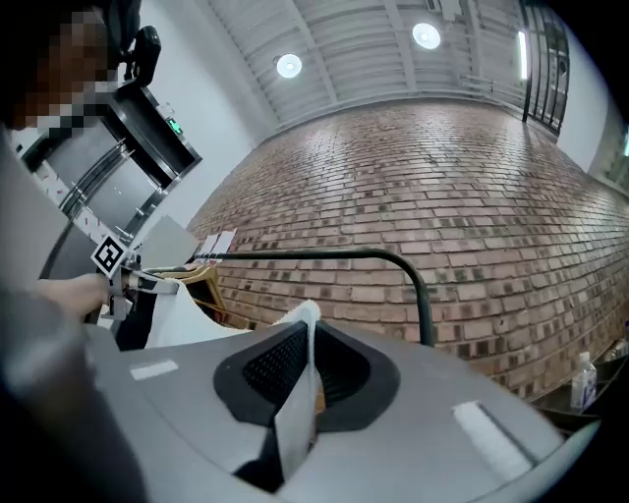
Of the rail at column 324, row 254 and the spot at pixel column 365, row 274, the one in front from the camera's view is the rail at column 324, row 254.
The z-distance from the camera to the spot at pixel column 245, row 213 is 1168 mm.
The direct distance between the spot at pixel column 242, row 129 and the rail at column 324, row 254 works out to 3994 mm.
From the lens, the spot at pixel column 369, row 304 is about 470 mm away.
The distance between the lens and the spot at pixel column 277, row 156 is 1796 mm.
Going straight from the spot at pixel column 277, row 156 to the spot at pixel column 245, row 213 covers 1145 mm.
